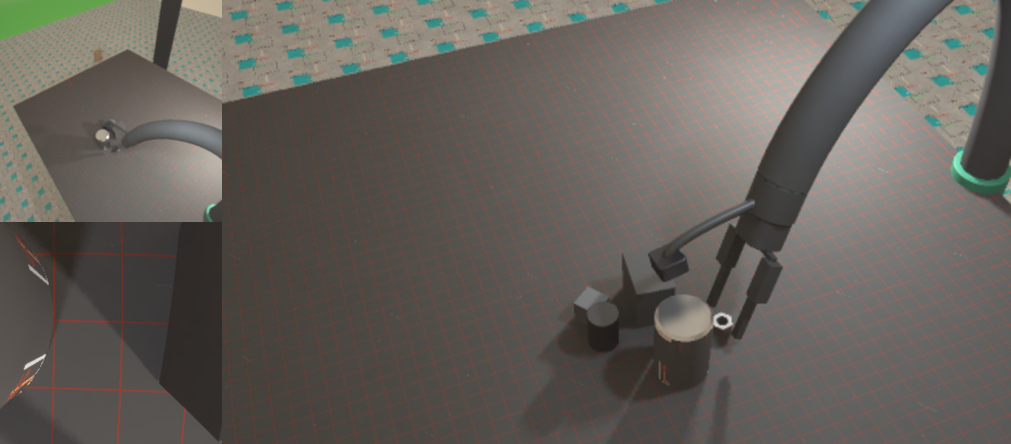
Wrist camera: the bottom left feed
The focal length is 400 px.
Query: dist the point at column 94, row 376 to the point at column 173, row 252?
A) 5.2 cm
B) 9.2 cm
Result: A) 5.2 cm
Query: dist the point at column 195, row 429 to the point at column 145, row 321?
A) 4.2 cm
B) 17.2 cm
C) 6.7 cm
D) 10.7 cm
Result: A) 4.2 cm
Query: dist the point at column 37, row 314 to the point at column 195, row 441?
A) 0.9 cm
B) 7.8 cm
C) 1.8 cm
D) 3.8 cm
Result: B) 7.8 cm
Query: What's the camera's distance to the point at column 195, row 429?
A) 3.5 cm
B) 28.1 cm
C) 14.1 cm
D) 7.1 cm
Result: C) 14.1 cm
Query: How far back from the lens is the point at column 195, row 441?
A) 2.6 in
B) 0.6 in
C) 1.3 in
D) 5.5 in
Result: D) 5.5 in
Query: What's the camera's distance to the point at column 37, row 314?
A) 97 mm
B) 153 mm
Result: A) 97 mm
